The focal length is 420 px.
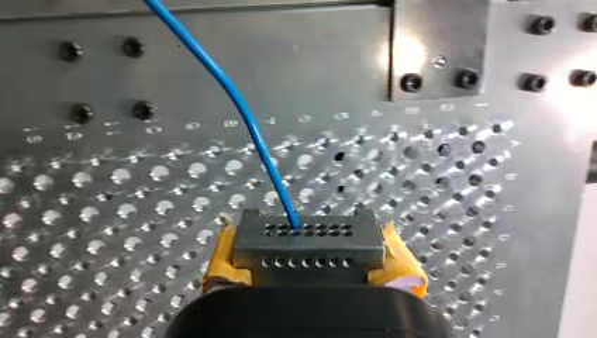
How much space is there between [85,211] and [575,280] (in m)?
0.327

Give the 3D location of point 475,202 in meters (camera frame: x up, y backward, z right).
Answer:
(-0.013, -0.256, 0.105)

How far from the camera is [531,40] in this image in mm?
229

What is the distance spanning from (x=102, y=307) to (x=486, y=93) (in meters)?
0.252

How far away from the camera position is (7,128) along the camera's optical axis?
0.215m

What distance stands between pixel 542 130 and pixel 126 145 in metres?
0.233

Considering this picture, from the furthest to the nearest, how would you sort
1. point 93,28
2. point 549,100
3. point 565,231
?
point 565,231 → point 549,100 → point 93,28

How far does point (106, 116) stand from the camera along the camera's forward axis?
8.57 inches

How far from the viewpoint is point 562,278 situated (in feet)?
0.919

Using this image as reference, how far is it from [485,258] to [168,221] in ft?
0.640

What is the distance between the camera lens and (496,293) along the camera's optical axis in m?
0.278

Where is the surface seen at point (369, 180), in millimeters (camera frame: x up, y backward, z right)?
(0, -244, 40)

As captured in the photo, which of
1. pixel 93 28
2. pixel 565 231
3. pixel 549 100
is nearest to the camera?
pixel 93 28

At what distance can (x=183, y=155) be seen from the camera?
228mm

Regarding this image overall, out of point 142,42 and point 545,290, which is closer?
point 142,42

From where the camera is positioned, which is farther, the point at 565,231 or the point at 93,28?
the point at 565,231

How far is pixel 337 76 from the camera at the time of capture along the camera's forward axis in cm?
22.4

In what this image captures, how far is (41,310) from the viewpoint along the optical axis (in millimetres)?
247

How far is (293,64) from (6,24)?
0.138 meters

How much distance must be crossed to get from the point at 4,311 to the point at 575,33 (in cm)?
35.6

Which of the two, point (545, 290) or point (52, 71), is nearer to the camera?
point (52, 71)

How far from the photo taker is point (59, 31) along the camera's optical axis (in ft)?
0.668

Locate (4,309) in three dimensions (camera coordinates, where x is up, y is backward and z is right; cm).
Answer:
(-7.4, -24.4, -17.0)
